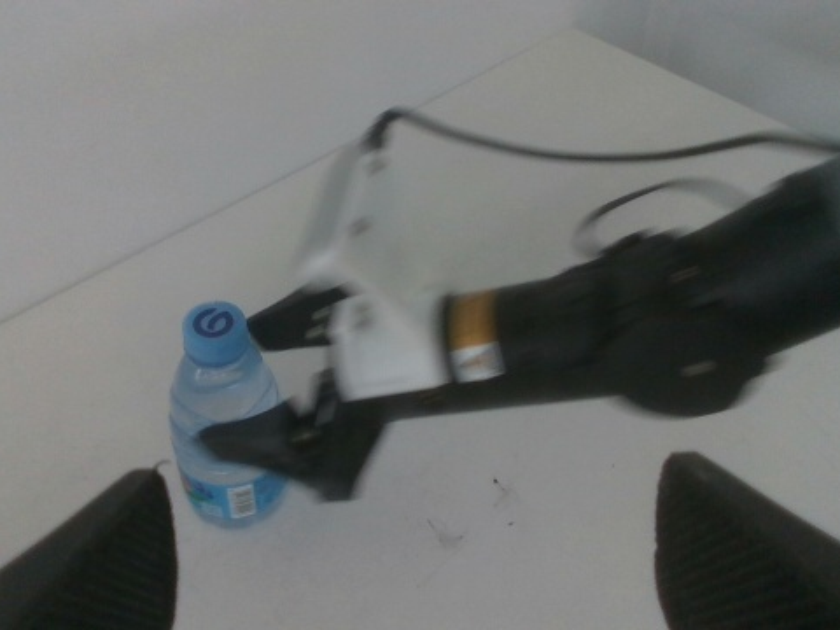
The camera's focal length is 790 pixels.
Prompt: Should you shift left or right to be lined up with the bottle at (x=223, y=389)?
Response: That's left.

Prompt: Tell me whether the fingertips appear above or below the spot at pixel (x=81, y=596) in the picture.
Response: The fingertips appear above the spot at pixel (x=81, y=596) in the picture.

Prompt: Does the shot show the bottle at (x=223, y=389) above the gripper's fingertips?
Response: Yes.

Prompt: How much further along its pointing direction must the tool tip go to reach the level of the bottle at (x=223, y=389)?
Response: Around 25.7 centimetres forward.

